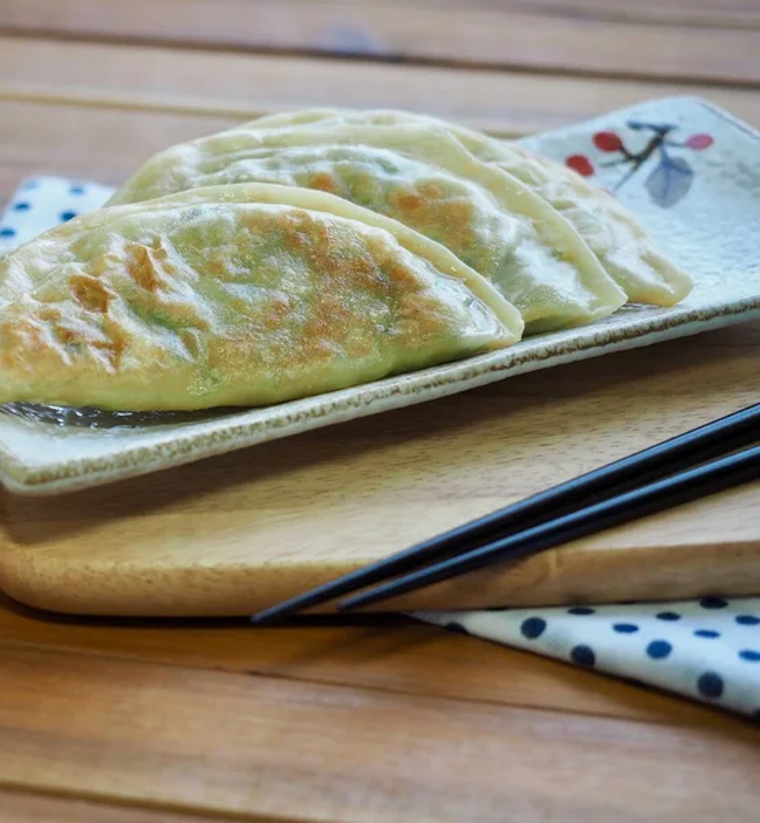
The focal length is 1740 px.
Which is further into the scene, the dumpling wrapper @ x=419, y=202 or the spot at pixel x=173, y=110? Answer: the spot at pixel x=173, y=110
Depth estimate for the spot at pixel x=457, y=209, please. Answer: about 37.7 centimeters
Camera-to-spot at pixel x=730, y=642 range? Answer: about 31.7 centimeters
What's the camera's distance to the spot at pixel x=506, y=390? Answer: about 36.8 centimeters
Calculate the distance from the dumpling wrapper @ x=419, y=202 to the spot at pixel x=506, y=390. Answer: about 4.6 centimeters
How far does the spot at pixel x=457, y=209 sit from the spot at pixel x=730, y=642? Answer: about 11.5 centimeters
